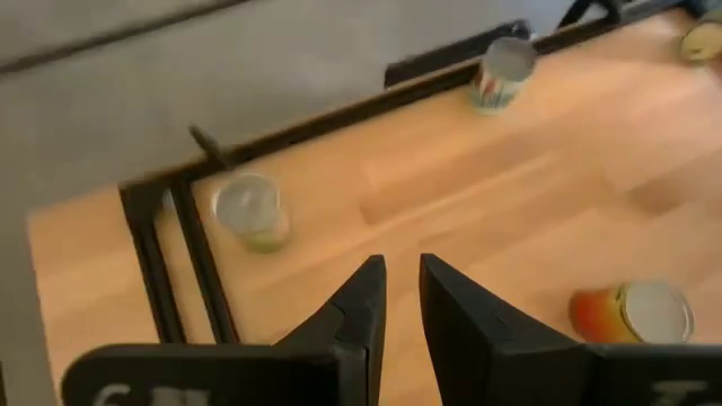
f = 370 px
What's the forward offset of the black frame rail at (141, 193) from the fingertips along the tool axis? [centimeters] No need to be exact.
33 centimeters
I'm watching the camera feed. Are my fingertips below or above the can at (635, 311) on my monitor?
above
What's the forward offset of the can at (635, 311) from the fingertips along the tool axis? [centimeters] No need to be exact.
21 centimeters
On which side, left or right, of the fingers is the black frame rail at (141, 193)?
left
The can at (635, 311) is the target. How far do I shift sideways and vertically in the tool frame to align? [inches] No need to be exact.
10 inches to the right, 7 inches down
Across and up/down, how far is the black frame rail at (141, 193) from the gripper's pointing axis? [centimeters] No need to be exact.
28 centimeters to the left, 8 centimeters down
